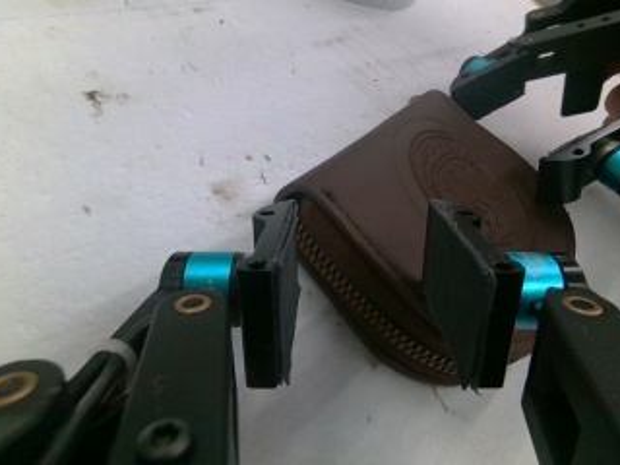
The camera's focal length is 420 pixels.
The range from the camera to the spot at pixel column 510, row 186 is 6.3 inches.
The spot at pixel column 142, row 117 and the spot at pixel column 62, row 291 sit about 2.6 inches from each other.
Looking at the spot at pixel column 560, row 316 and the spot at pixel column 62, row 291, the one further back is the spot at pixel column 62, row 291.
From the lens, the spot at pixel column 148, row 194 is about 4.9 inches away.
